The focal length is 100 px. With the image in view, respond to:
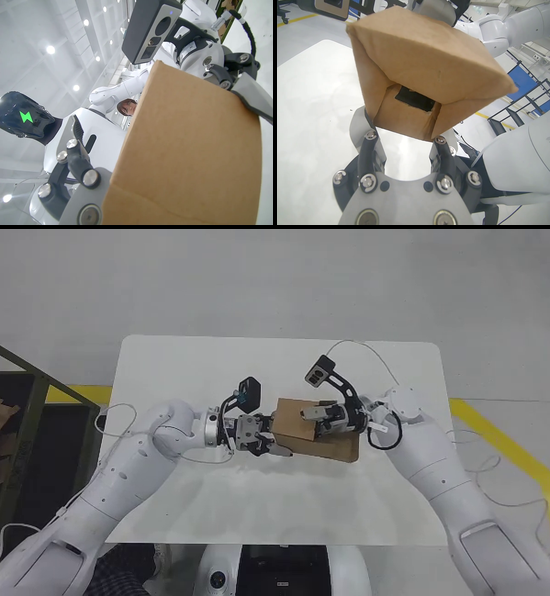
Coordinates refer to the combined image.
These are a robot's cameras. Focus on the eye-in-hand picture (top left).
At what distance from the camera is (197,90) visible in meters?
0.06

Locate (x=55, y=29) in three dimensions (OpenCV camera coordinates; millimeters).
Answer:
(-2592, -2722, 3246)

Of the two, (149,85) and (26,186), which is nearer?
(149,85)

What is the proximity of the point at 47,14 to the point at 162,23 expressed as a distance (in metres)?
4.86

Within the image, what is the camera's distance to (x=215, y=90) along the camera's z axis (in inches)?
2.48

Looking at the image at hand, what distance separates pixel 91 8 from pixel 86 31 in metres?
0.90

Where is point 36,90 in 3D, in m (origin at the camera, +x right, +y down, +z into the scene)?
(-3.202, -0.639, 3.286)

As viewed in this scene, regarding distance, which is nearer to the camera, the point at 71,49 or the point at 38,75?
the point at 38,75

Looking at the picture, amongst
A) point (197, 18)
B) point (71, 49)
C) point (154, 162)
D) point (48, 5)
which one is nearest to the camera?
point (154, 162)

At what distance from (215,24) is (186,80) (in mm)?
158

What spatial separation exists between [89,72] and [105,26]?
2.40 metres

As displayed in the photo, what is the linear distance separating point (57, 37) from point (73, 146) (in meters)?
4.88

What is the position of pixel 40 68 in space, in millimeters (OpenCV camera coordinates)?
(-3020, -1355, 3219)

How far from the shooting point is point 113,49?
5.68 metres

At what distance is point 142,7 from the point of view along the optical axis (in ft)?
0.26

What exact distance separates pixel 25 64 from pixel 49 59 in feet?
2.47

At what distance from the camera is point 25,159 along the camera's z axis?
10.521 ft

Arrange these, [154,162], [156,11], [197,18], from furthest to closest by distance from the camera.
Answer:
[197,18] → [156,11] → [154,162]

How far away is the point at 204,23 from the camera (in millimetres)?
143

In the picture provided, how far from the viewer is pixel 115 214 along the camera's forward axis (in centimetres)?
4.3

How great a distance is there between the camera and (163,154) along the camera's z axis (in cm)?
5.1

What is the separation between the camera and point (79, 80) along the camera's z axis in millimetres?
4453

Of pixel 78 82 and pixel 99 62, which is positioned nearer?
pixel 78 82
